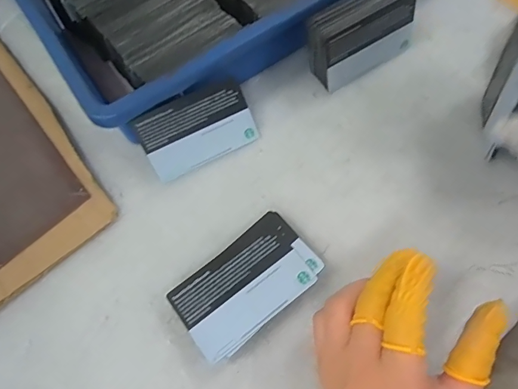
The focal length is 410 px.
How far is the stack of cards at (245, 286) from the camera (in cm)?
27.7
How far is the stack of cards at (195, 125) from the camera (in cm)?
31.3
